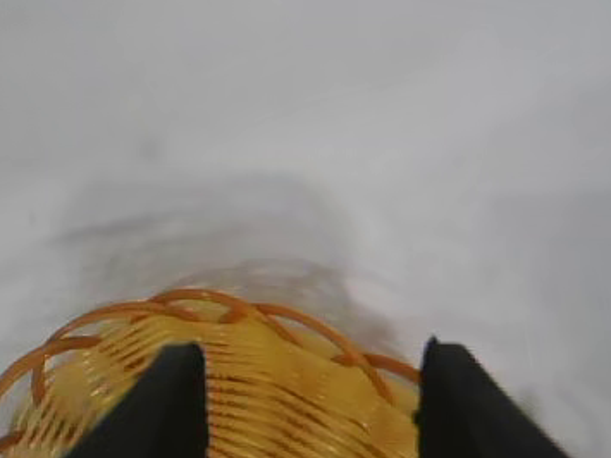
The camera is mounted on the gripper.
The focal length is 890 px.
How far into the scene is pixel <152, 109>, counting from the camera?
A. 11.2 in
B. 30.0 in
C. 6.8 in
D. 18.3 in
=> A
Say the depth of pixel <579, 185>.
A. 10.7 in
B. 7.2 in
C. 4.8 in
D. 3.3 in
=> A
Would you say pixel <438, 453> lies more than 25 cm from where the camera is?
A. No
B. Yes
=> A
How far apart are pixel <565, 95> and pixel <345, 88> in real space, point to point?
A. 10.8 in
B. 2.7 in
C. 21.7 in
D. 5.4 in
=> B
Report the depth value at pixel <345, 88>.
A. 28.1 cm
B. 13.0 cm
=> A
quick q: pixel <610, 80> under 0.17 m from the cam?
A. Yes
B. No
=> B
